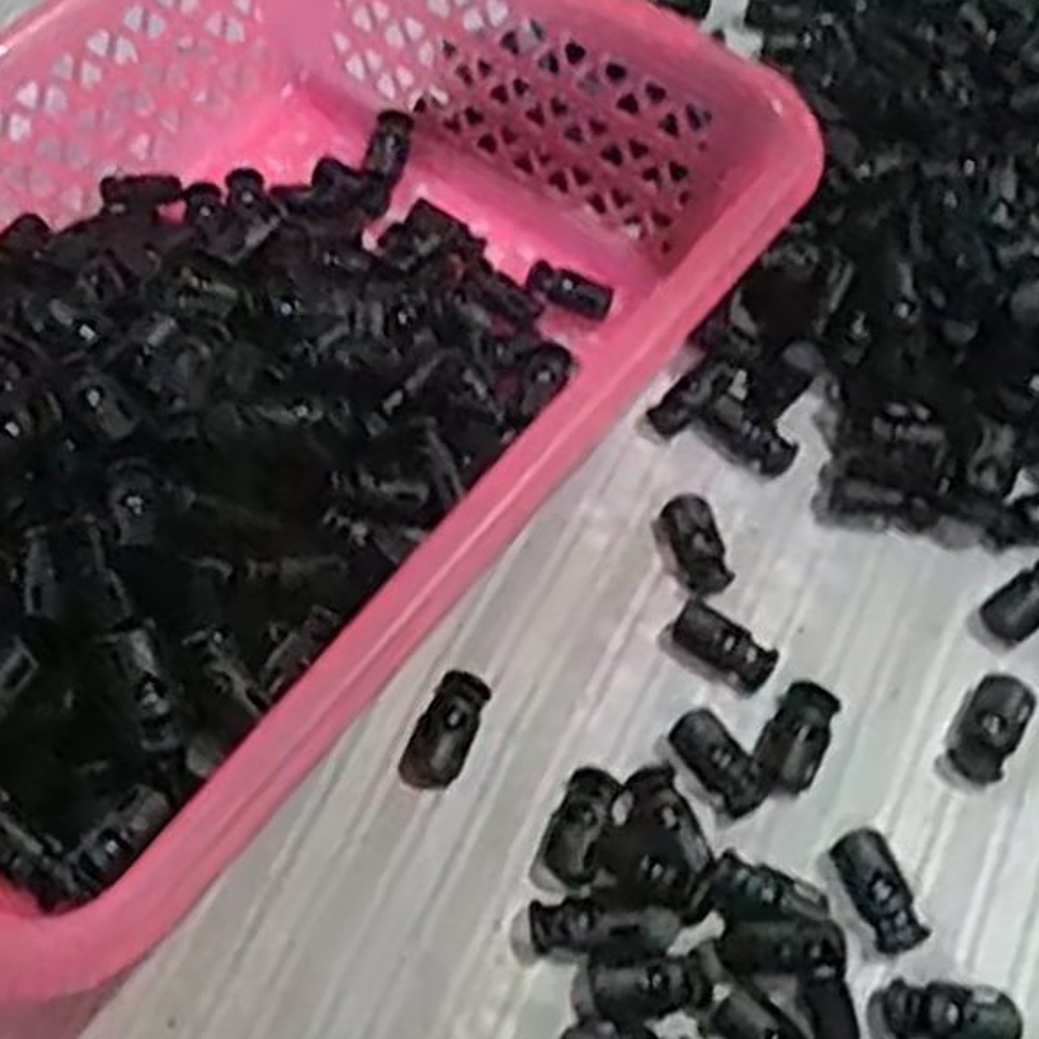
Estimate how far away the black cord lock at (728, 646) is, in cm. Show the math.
Opposite edges: (675, 617), (769, 679)
Actual size: about 2.9 cm
Size in the image = sqrt((769 - 675)^2 + (679 - 617)^2) = 113 px
Focal length: about 1390 px
Distance = focal length * actual size / size in the image = 1390 * 2.9 / 113 = 35.7 cm
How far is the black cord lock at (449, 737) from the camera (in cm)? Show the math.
Opposite edges: (471, 673), (418, 790)
Actual size: about 3.3 cm
Size in the image = sqrt((471 - 418)^2 + (790 - 673)^2) = 128 px
Distance = focal length * actual size / size in the image = 1390 * 3.3 / 128 = 35.8 cm
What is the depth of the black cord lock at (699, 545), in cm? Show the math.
Opposite edges: (674, 496), (712, 597)
Actual size: about 2.9 cm
Size in the image = sqrt((712 - 674)^2 + (597 - 496)^2) = 108 px
Distance = focal length * actual size / size in the image = 1390 * 2.9 / 108 = 37.3 cm
